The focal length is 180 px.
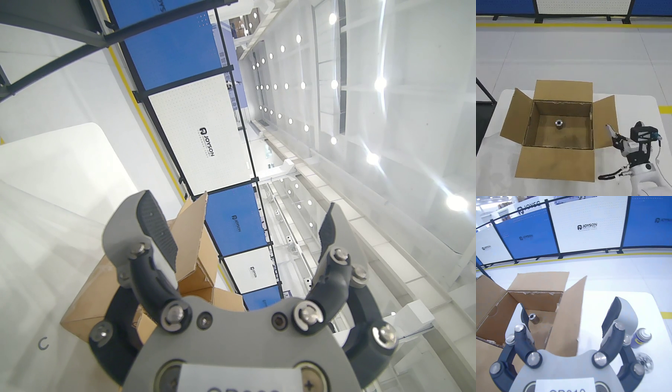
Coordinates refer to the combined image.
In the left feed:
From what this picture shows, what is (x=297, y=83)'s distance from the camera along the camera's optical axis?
10463 millimetres

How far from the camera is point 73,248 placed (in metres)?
0.334

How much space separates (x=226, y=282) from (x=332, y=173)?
28.488ft

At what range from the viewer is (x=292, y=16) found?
9163mm

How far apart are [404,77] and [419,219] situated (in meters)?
5.317

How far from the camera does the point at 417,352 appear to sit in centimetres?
561.1

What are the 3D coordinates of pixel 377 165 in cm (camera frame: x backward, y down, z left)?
(-765.0, -137.2, -595.7)

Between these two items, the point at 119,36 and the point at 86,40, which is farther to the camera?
the point at 119,36

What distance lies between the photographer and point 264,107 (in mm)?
12747

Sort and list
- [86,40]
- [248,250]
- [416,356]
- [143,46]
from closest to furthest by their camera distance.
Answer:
[86,40] < [143,46] < [248,250] < [416,356]

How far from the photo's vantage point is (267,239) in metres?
3.465

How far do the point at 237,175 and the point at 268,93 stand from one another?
12.001 meters

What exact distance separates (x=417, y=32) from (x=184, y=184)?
820.0 centimetres

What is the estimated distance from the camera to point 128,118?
1.779 meters

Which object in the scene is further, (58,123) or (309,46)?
(309,46)

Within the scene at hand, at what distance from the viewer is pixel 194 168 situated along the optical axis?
256.4cm

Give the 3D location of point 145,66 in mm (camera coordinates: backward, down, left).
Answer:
(-1868, -1424, 1068)
